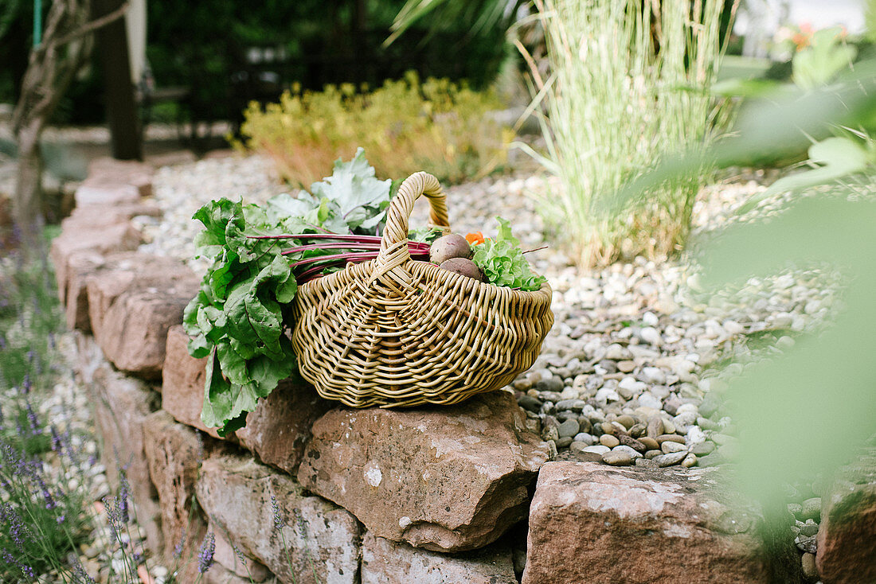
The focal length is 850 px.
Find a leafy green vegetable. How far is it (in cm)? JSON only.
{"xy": [264, 285], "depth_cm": 117.2}
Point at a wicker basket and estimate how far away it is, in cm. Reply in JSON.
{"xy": [412, 323], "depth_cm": 108.2}
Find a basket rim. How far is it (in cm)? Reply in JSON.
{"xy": [432, 275], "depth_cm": 107.7}
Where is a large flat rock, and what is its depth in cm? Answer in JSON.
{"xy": [428, 470], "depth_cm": 112.4}
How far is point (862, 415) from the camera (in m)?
0.47
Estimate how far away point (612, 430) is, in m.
1.25
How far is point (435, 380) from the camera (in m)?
1.11
